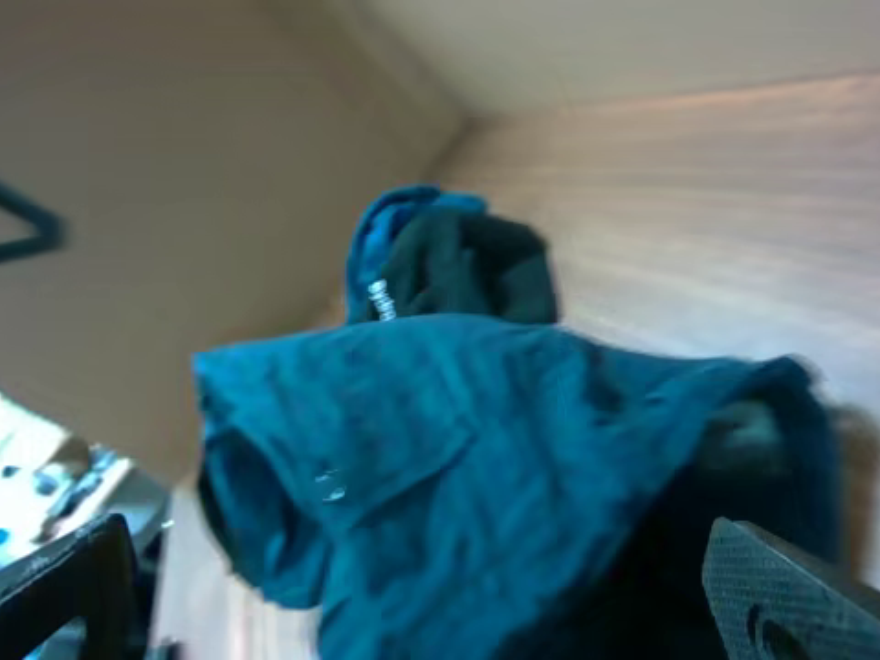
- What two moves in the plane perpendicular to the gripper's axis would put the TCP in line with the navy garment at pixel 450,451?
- right: 0.6 centimetres; down: 9.8 centimetres
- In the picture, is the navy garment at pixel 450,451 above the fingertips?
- yes
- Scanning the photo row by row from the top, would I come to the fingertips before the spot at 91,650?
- yes
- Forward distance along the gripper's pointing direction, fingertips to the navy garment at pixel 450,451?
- approx. 15.9 centimetres
